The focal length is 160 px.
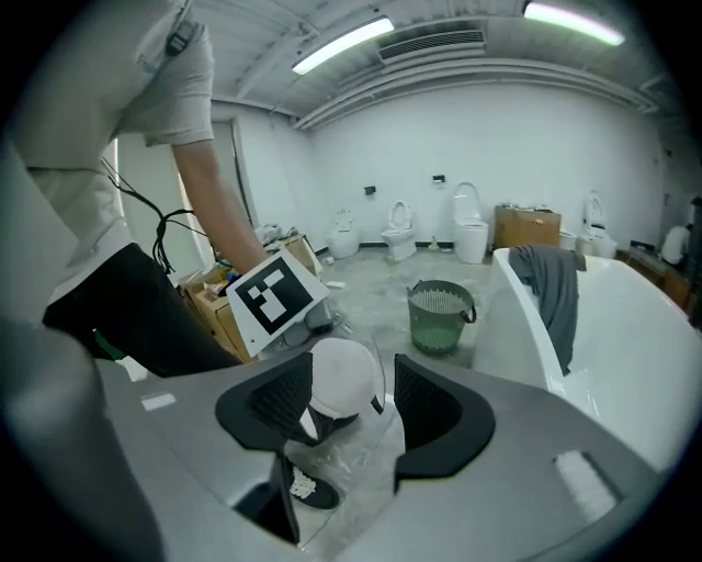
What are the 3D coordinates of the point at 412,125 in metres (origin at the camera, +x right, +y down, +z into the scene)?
(0.932, -2.098, 1.793)

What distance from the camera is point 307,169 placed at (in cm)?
279.8

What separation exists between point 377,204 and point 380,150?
0.863m

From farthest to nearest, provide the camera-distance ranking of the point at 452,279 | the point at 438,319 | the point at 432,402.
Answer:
1. the point at 452,279
2. the point at 438,319
3. the point at 432,402

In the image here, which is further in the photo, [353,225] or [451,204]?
[353,225]

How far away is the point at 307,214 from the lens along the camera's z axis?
2.948 m

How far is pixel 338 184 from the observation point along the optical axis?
9.430ft

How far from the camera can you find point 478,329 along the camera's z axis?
64.4 cm

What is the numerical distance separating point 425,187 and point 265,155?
8.073ft

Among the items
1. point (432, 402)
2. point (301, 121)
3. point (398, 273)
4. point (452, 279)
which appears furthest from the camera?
point (301, 121)

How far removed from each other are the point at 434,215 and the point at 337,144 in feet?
6.825

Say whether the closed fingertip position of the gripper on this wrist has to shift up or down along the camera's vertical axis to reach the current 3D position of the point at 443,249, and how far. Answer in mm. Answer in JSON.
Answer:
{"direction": "up", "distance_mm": 417}

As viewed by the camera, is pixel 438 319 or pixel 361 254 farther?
pixel 361 254

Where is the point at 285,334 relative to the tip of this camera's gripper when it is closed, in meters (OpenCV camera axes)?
(-0.053, 0.005, 0.046)

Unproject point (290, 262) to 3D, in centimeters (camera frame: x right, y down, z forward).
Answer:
(-5.3, -1.1, 15.2)

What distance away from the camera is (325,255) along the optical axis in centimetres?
329.7

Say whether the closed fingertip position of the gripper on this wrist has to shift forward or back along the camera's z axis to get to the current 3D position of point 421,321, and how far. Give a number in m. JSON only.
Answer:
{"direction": "forward", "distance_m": 0.653}

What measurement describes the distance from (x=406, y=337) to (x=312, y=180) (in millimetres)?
3106

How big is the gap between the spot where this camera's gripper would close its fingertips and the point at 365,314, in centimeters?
121.7

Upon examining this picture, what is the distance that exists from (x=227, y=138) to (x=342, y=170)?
1961mm

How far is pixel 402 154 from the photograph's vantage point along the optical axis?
207.6 cm

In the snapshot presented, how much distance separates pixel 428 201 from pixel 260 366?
2.676 metres

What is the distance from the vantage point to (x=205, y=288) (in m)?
1.164

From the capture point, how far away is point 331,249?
118.97 inches

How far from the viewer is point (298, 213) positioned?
9.171ft

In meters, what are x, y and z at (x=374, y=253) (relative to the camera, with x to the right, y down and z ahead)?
(0.475, -0.371, 2.820)
